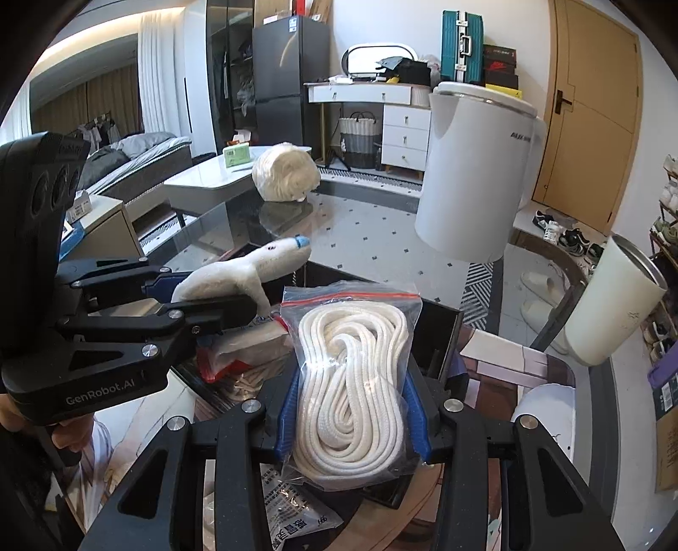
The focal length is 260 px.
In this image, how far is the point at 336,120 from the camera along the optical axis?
78.37 inches

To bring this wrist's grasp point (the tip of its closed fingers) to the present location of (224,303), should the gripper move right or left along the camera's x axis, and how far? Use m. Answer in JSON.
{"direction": "left", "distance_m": 0.068}

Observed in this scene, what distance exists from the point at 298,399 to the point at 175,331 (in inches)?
2.53

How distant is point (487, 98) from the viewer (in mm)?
187

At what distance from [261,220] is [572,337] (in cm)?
46.4

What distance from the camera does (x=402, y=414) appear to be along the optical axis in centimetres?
9.0

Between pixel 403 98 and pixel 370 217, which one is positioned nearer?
pixel 370 217

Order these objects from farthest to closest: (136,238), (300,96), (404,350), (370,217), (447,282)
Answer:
(300,96), (136,238), (370,217), (447,282), (404,350)

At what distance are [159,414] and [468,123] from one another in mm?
414

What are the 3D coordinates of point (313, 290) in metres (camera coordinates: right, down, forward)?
(-0.021, -0.002, 0.142)

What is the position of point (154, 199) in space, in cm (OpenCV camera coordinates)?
(-134.8, -64.0, 130.7)

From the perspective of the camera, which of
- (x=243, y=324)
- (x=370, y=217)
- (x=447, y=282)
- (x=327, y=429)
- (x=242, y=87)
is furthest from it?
(x=242, y=87)

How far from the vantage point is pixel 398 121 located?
1.533 m

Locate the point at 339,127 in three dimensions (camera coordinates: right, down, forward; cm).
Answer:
(-11.0, -145.0, 194.3)

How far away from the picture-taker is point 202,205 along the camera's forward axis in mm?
903

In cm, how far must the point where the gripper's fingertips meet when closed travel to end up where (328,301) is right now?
3.5

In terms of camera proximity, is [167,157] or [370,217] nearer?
[370,217]

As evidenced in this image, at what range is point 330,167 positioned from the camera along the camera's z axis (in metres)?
2.132

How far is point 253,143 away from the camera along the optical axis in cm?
212.4

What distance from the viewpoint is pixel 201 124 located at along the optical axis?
2236 millimetres

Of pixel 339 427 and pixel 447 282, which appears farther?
pixel 447 282

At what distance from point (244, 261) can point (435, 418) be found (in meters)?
0.121

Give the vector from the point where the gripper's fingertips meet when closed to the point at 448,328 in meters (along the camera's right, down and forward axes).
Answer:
(0.061, -0.014, 0.029)

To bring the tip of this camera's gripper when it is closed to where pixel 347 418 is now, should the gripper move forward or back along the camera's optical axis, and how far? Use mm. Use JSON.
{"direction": "back", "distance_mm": 37}

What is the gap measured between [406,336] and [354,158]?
2159mm

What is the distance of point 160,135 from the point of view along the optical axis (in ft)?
4.702

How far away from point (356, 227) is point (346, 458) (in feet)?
1.117
